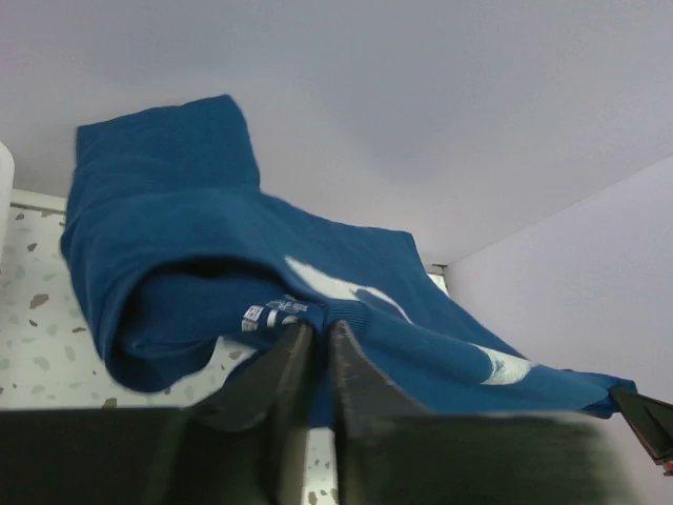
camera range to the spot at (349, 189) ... 0.65 metres
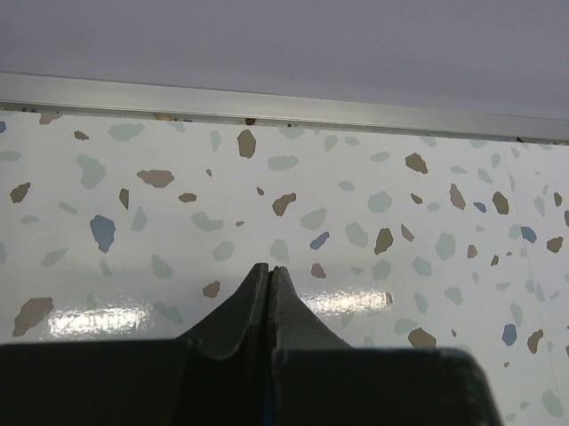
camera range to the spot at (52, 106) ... 0.21 metres
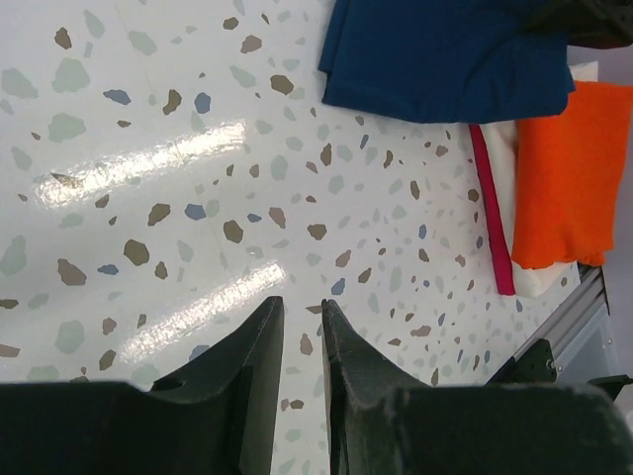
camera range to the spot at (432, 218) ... 0.42 metres
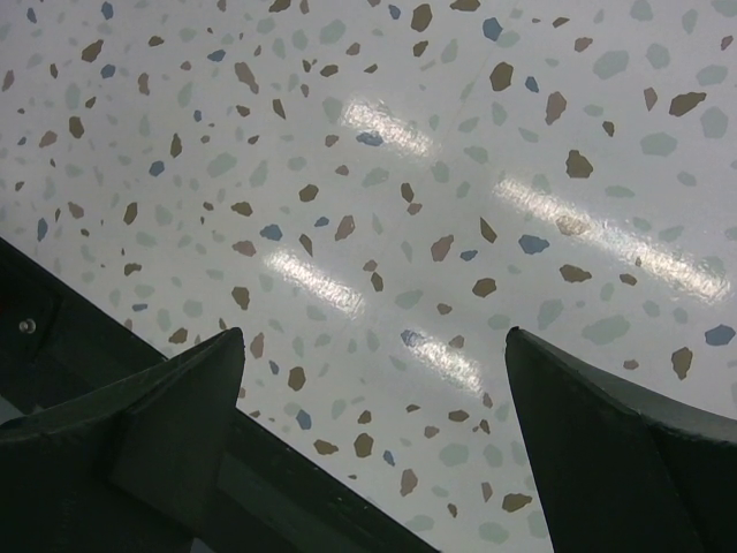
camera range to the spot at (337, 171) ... 0.33 metres
